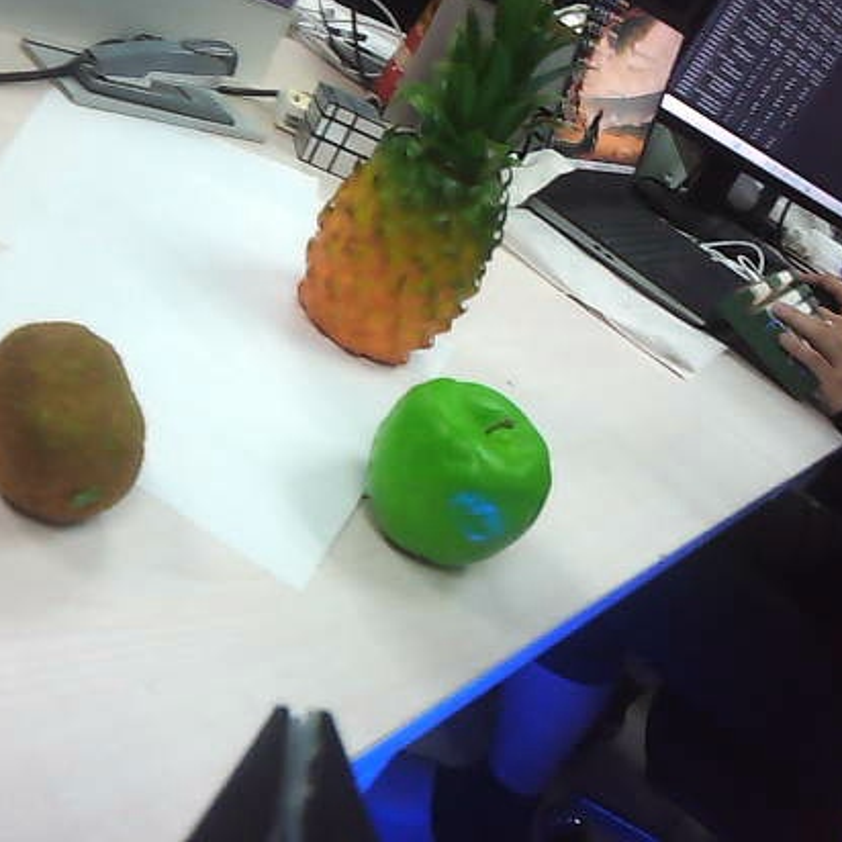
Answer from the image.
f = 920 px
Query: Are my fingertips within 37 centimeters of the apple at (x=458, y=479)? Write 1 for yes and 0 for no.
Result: 1
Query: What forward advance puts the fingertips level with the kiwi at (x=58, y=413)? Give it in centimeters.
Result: 18.9
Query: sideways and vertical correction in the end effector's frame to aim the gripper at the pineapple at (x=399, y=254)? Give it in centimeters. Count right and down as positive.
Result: (1.0, 11.7)
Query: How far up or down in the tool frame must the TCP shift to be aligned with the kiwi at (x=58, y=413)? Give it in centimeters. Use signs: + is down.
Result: 8.4
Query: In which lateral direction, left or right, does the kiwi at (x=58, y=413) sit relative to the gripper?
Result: left
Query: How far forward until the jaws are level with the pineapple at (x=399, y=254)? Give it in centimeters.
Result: 40.3
